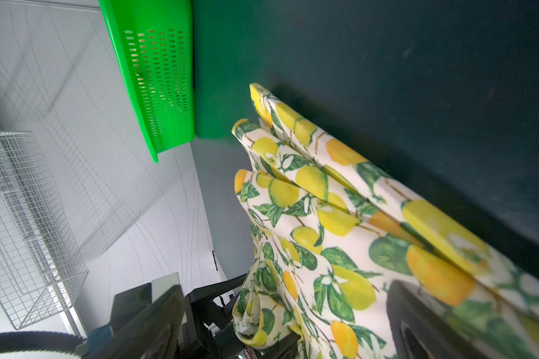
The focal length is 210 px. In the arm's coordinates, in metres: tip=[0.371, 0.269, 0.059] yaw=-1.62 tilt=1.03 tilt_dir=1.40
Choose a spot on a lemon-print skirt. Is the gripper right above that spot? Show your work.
Lemon-print skirt: at (347, 233)
Going straight down, the gripper lands at: (336, 266)
Gap right in the picture: about 0.006 m
Gap up in the picture: about 0.022 m
Picture right, in the arm's axes = (cos(yaw), sin(yaw)) = (cos(-1.62), sin(-1.62)) = (-0.049, -0.999)
Picture up, in the arm's axes = (-sin(yaw), cos(yaw)) = (0.999, -0.049)
Move = gap right * picture right + gap up * picture up = 0.006 * (-0.049, -0.999) + 0.022 * (0.999, -0.049) = (0.022, -0.007) m
New position = tip + move = (0.371, 0.269) + (0.022, -0.007) = (0.393, 0.262) m
Distance to move = sqrt(0.022^2 + (-0.007)^2) = 0.023 m
Lined up (within 0.02 m)? 0.023 >= 0.02, so no
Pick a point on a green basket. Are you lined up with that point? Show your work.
Green basket: at (151, 27)
Going straight down, the gripper lands at: (336, 266)
Gap right in the picture: about -0.289 m
Gap up in the picture: about 0.156 m
Picture right, in the arm's axes = (cos(yaw), sin(yaw)) = (cos(-1.62), sin(-1.62)) = (-0.049, -0.999)
Picture up, in the arm's axes = (-sin(yaw), cos(yaw)) = (0.999, -0.049)
Move = gap right * picture right + gap up * picture up = -0.289 * (-0.049, -0.999) + 0.156 * (0.999, -0.049) = (0.170, 0.281) m
New position = tip + move = (0.371, 0.269) + (0.170, 0.281) = (0.541, 0.550) m
Distance to move = sqrt(0.170^2 + 0.281^2) = 0.328 m
Lined up (within 0.02 m)? 0.328 >= 0.02, so no
